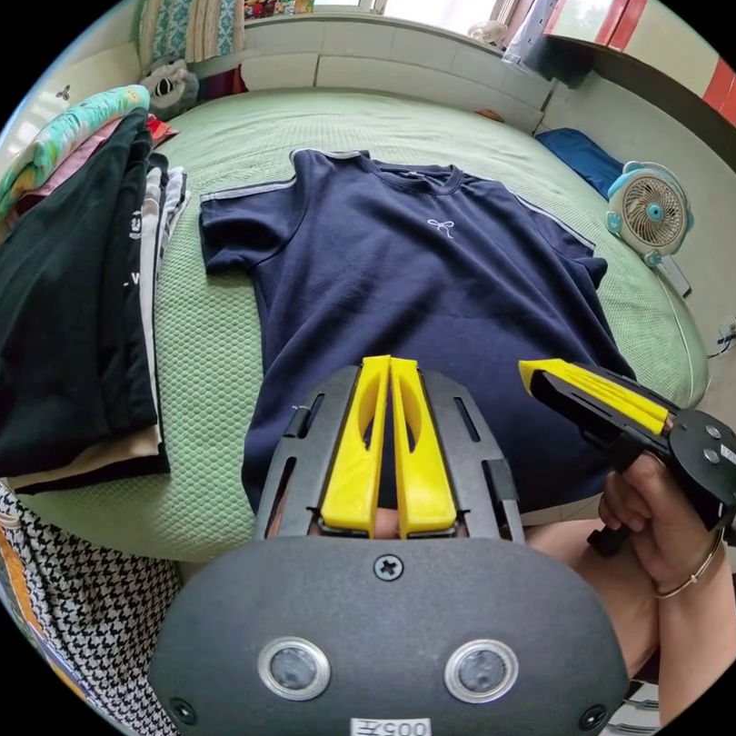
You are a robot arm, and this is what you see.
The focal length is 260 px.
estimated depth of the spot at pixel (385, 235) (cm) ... 34.0
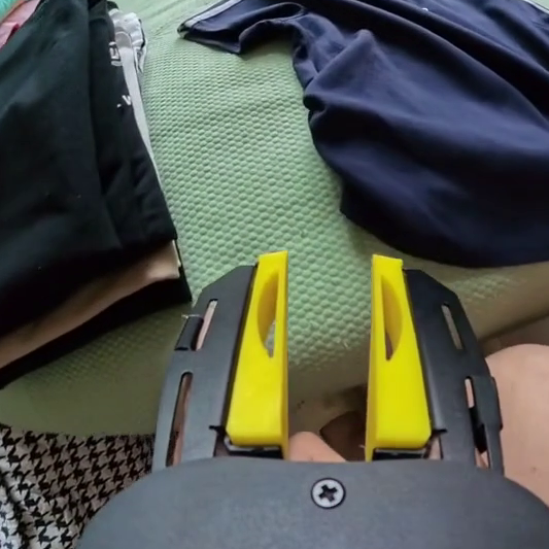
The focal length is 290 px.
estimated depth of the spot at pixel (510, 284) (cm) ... 21.2
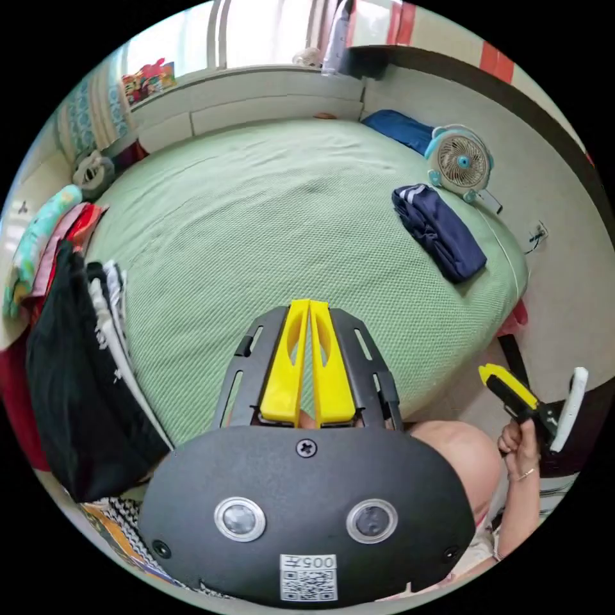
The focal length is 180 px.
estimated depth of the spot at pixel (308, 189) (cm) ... 44.8
